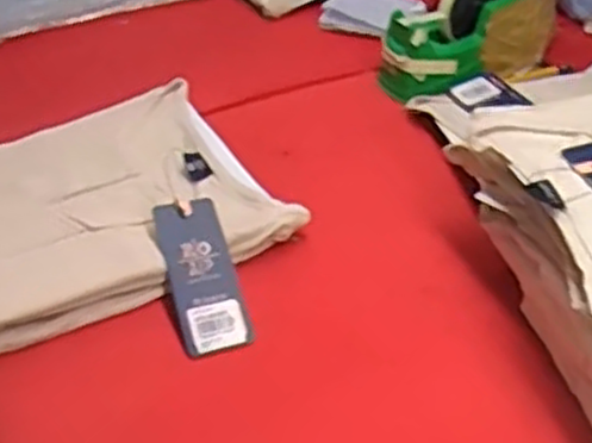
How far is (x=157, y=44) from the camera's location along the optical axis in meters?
0.907

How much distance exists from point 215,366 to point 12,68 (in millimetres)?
452

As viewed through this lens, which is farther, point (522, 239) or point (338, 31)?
point (338, 31)

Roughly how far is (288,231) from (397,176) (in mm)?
128

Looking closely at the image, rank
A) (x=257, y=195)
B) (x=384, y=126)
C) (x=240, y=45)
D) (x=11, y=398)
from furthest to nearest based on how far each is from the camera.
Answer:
(x=240, y=45)
(x=384, y=126)
(x=257, y=195)
(x=11, y=398)

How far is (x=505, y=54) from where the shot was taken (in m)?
0.848

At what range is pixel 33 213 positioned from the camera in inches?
26.53

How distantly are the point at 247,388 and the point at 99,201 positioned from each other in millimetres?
191

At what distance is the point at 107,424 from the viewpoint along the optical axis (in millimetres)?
585

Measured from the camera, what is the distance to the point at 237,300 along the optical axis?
63.3cm

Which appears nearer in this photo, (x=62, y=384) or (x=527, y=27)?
(x=62, y=384)

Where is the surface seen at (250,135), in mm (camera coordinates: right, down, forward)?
(-40, -77, 798)

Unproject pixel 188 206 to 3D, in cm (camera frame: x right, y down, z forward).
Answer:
(-7.9, -1.1, 66.8)

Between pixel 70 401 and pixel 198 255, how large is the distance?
130mm

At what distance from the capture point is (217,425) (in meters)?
0.591

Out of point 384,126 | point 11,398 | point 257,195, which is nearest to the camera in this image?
point 11,398

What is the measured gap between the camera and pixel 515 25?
0.842 meters

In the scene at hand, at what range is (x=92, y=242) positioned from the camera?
2.161 ft

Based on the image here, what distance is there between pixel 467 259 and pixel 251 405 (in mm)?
209

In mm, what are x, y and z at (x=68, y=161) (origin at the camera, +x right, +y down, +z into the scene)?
(-183, -49, 732)

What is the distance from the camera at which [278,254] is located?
68.2 centimetres

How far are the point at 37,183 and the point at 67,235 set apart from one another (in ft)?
0.224

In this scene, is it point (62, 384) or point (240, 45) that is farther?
point (240, 45)
